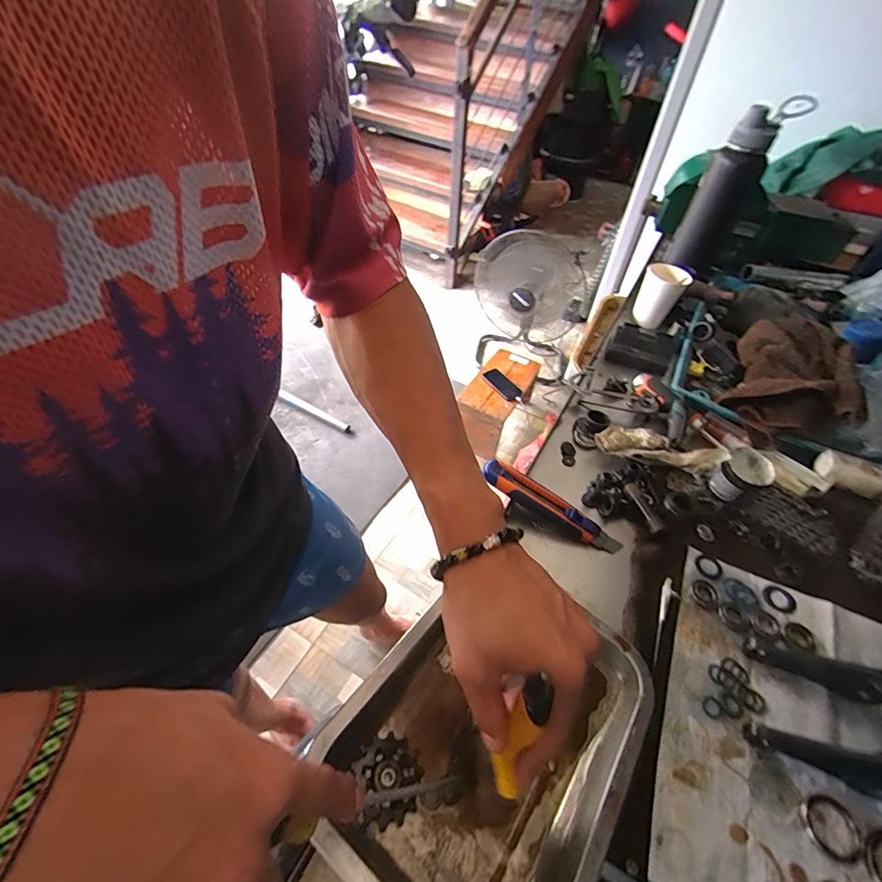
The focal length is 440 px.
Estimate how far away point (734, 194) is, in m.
0.79
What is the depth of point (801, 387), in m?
0.55
